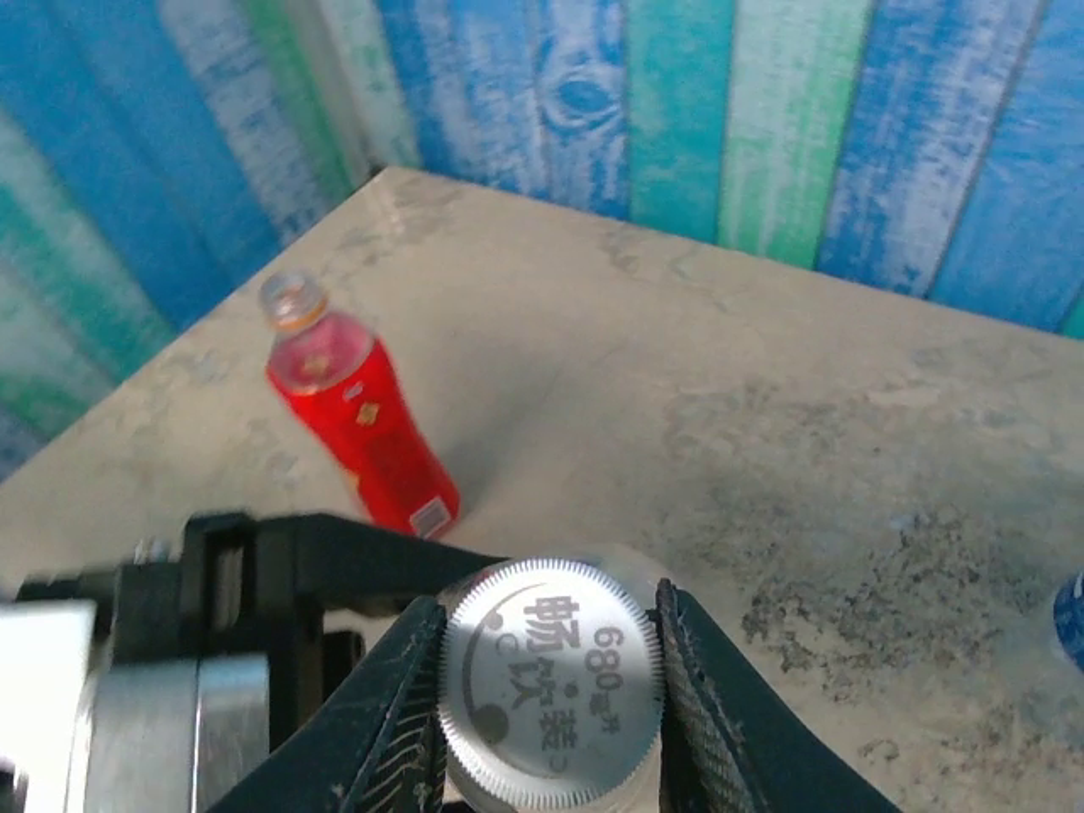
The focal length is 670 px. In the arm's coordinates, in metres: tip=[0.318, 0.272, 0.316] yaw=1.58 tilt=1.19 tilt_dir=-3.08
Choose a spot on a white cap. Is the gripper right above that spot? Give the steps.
White cap: pixel (536, 652)
Going straight down, the gripper lands at: (552, 628)
Offset right in the image ≈ 0.001 m
Offset up in the image ≈ -0.010 m
Image right, in the arm's axes = (cos(yaw), sin(yaw)) = (cos(1.58), sin(1.58)) = (-0.009, 1.000)
Image up, in the arm's axes = (-sin(yaw), cos(yaw)) = (-1.000, -0.009)
Move = offset right × image right + offset up × image up = 0.001 × (-0.009, 1.000) + (-0.010) × (-1.000, -0.009) = (0.010, 0.001) m
Target = tip + move = (0.318, 0.272) + (0.010, 0.001) = (0.328, 0.273) m
Length of the move = √(0.010² + 0.001²) = 0.010 m
Lined up (within 0.02 m)? 0.010 < 0.02, so yes
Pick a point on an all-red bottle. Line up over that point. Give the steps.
All-red bottle: pixel (329, 365)
Going straight down, the gripper lands at: (552, 628)
Offset right in the image ≈ -0.132 m
Offset up in the image ≈ 0.195 m
Image right, in the arm's axes = (cos(yaw), sin(yaw)) = (cos(1.58), sin(1.58)) = (-0.009, 1.000)
Image up, in the arm's axes = (-sin(yaw), cos(yaw)) = (-1.000, -0.009)
Move = offset right × image right + offset up × image up = -0.132 × (-0.009, 1.000) + 0.195 × (-1.000, -0.009) = (-0.194, -0.134) m
Target = tip + move = (0.318, 0.272) + (-0.194, -0.134) = (0.124, 0.138) m
Length of the move = √((-0.194)² + (-0.134)²) = 0.236 m
Lined up before moving (within 0.02 m)? 0.236 ≥ 0.02, so no
